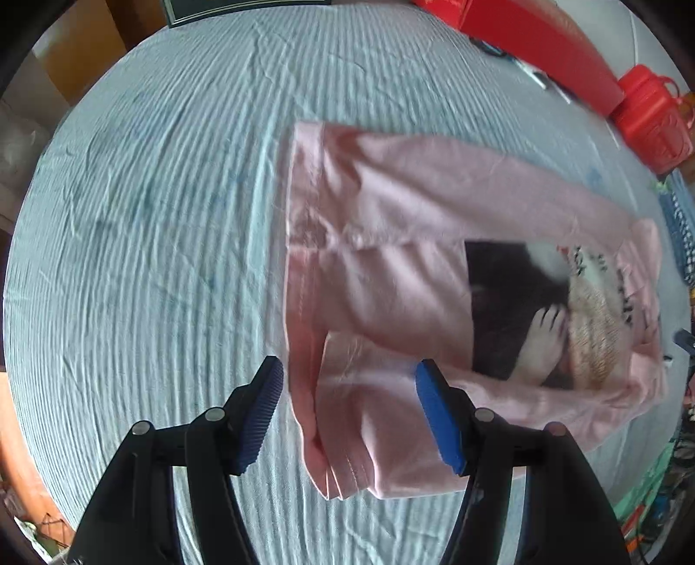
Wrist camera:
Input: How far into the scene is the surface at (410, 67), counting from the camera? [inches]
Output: 12.7
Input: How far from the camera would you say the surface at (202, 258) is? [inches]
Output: 9.3
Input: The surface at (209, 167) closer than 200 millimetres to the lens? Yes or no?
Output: No
